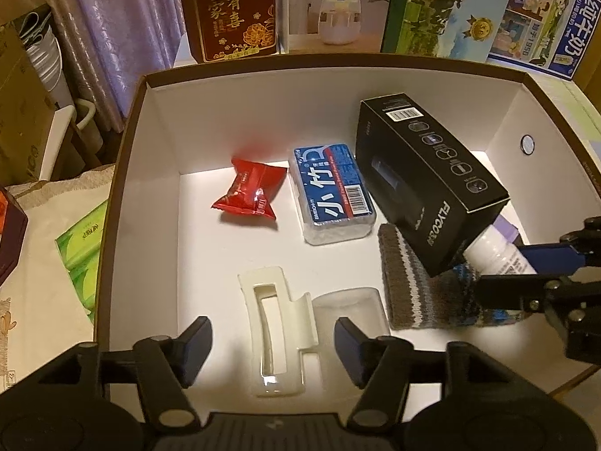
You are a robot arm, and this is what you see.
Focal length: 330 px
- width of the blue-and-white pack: 5.5 cm
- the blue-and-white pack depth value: 25.4 cm
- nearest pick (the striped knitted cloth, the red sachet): the striped knitted cloth
